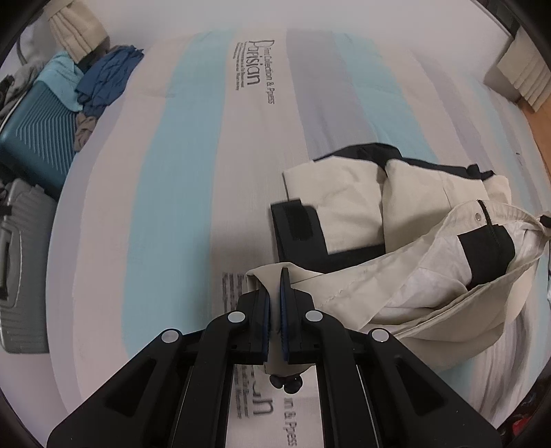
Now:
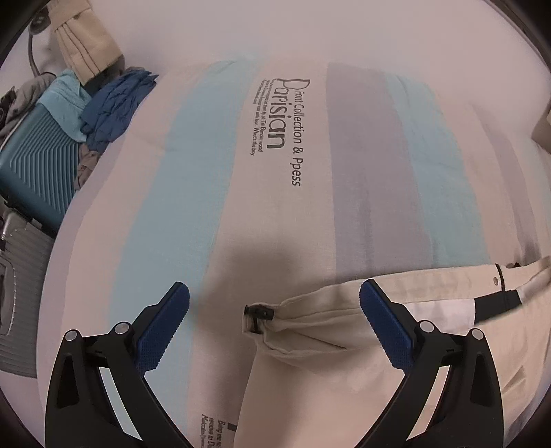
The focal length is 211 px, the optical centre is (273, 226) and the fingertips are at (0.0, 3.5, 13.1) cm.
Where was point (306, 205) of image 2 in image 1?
[280, 115]
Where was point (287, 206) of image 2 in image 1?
[266, 117]
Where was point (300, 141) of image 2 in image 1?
[271, 78]
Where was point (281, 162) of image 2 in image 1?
[259, 92]
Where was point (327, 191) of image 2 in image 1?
[294, 106]
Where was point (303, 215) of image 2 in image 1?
[278, 121]
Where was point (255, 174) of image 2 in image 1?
[241, 103]
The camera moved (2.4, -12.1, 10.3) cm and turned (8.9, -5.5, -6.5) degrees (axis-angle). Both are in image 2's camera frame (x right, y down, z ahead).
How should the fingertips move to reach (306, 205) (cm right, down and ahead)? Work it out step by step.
Same point in image 1: (280, 115)
Lens distortion: too large to triangulate
Depth ≈ 28.5 cm
Right of the camera ≈ 4.6 cm
Down from the camera ≈ -2.9 cm
From the fingertips = (right, down, depth) − fingertips = (4.6, -2.9, 28.5) − (0.0, 3.5, 13.1) = (4.6, -6.4, 15.4) cm
Would closing now pinch that exact spot? no
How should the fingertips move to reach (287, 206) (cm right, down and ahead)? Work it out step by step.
Same point in image 1: (266, 117)
Lens distortion: too large to triangulate
Depth ≈ 28.7 cm
Right of the camera = (x − centre x) × depth / focal length = (287 − 273) × 28.7 / 211 = 1.9 cm
Down from the camera = (y − centre y) × depth / focal length = (206 − 226) × 28.7 / 211 = -2.7 cm
From the fingertips = (right, down, depth) − fingertips = (1.9, -2.7, 28.7) − (0.0, 3.5, 13.1) = (1.9, -6.2, 15.6) cm
Would closing now pinch that exact spot? no
